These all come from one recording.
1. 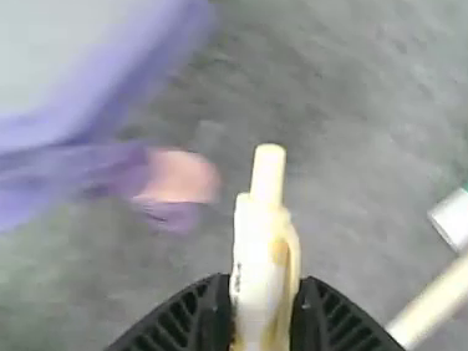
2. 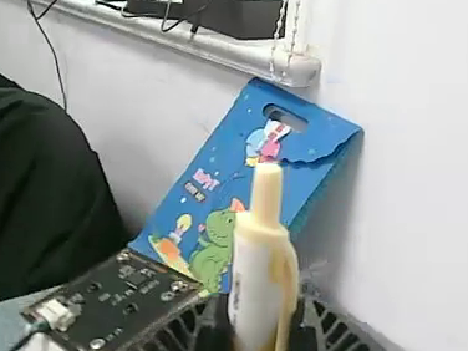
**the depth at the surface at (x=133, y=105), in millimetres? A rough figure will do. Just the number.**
1017

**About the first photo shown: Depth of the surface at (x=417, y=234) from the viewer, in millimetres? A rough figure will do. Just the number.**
278

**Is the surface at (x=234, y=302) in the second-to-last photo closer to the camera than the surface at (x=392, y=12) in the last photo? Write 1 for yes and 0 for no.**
1

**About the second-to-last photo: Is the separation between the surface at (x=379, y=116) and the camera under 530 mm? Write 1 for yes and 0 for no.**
1

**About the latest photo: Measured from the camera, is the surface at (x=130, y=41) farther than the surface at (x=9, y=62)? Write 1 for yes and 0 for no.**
0

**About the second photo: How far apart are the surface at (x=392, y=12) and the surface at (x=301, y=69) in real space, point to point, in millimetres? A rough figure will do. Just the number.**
126

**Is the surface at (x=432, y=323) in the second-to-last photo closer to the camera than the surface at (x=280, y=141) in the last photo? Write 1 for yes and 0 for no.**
1

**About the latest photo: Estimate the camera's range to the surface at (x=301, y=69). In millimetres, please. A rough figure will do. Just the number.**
635

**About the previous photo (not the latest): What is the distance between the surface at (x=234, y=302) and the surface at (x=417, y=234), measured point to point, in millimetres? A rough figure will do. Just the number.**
183

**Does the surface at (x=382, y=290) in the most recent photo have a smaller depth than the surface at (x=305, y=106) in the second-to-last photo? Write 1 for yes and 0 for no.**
0

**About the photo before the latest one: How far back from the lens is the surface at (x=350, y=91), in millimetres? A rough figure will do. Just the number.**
286

